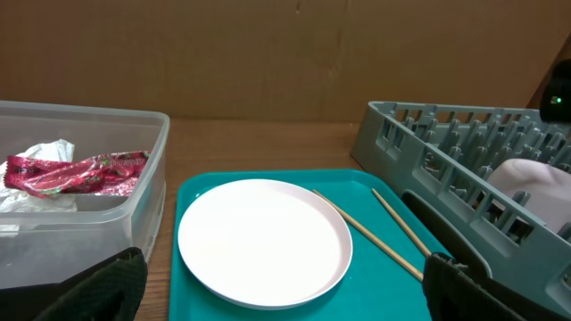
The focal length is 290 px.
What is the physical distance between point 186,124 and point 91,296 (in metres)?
0.534

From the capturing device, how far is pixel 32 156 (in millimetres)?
293

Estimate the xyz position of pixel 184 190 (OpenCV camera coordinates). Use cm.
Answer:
(-13.0, 3.6, 36.9)

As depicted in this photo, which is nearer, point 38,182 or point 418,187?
point 38,182

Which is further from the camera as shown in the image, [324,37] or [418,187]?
[324,37]

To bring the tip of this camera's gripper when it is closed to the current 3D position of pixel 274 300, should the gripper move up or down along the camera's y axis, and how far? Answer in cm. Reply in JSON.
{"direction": "down", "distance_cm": 9.3}

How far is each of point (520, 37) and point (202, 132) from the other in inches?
31.21

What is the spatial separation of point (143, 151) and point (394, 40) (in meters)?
0.551

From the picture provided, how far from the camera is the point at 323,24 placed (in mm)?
567

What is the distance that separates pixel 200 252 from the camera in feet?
0.953

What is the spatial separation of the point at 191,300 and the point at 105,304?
203 millimetres

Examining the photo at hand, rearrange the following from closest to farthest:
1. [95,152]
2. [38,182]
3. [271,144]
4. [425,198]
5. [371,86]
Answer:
[38,182] < [95,152] < [425,198] < [271,144] < [371,86]

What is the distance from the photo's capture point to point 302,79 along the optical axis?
61.5 centimetres

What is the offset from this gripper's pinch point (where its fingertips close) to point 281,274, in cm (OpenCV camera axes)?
(-0.4, 7.9, 19.5)

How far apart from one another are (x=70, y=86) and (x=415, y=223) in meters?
0.614

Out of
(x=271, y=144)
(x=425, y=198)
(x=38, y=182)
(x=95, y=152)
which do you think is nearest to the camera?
(x=38, y=182)

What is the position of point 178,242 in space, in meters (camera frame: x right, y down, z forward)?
(-0.106, 0.079, 0.285)

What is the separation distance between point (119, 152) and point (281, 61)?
36.0 centimetres

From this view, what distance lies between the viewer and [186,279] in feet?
0.894

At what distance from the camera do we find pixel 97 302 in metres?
0.071

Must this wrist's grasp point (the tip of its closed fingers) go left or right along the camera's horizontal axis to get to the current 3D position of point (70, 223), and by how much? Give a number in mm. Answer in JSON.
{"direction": "left", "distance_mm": 138}

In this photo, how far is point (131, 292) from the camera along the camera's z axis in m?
0.087

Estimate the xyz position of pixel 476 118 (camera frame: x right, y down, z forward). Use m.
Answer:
(0.434, -0.099, 0.653)

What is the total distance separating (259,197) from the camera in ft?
1.251

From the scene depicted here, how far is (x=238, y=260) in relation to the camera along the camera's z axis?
0.973 feet

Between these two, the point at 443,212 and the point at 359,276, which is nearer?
the point at 359,276

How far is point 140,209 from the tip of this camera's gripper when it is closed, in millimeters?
173
